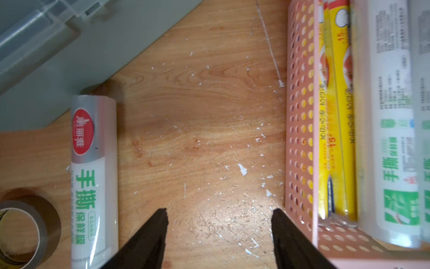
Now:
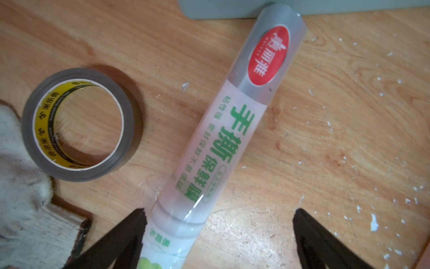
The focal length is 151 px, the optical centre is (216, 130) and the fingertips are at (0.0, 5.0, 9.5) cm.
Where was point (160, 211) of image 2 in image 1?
[72, 261]
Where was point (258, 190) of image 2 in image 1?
[153, 200]
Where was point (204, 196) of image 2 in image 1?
[88, 236]
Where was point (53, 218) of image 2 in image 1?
out of view
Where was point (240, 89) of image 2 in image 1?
[75, 162]
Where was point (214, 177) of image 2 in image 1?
[88, 222]
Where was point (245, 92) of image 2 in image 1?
[78, 162]
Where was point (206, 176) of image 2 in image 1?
[82, 225]
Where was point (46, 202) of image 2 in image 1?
out of view
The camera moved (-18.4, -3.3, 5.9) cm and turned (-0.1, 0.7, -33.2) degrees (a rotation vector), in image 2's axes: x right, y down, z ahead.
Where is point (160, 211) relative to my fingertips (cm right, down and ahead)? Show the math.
In image 1: (72, 261)
Lens distortion: small
Corrected for the turn = (72, 261) rotated by (0.1, -0.7, 33.2) degrees = (20, 160)
Parallax in x = 20 - 160 = -140 px
Pixels from centre = 20 - 216 = -196 px
Depth = (focal length * move right - pixels from centre * move ahead) / parallax = (151 * (-18.4) - (-196) * 5.9) / (-140) = (-2778.4 - (-1156.4)) / (-140) = -1622 / (-140) = 11.6 cm
Right of the camera ≈ -4.3 cm
Down from the camera ≈ 5.8 cm
From the fingertips = (right, down, depth) - fingertips = (-4.3, 5.8, 11.6) - (0.0, 5.0, 9.5) = (-4.3, 0.8, 2.1) cm
Between the fingers? maybe
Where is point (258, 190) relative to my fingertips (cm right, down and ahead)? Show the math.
In image 1: (153, 200)
Lens distortion: small
Corrected for the turn = (153, 200) rotated by (0.1, -0.7, 33.2) degrees = (123, 153)
Parallax in x = 123 - 258 = -135 px
Pixels from centre = 123 - 216 = -93 px
Depth = (focal length * move right - pixels from centre * move ahead) / parallax = (151 * (-18.4) - (-93) * 5.9) / (-135) = (-2778.4 - (-548.7)) / (-135) = -2229.7 / (-135) = 16.5 cm
Right of the camera ≈ 4.6 cm
Down from the camera ≈ 6.2 cm
From the fingertips = (right, down, depth) - fingertips = (4.6, 6.2, 16.5) - (0.0, 5.0, 9.5) = (4.6, 1.2, 7.0) cm
Between the fingers? no
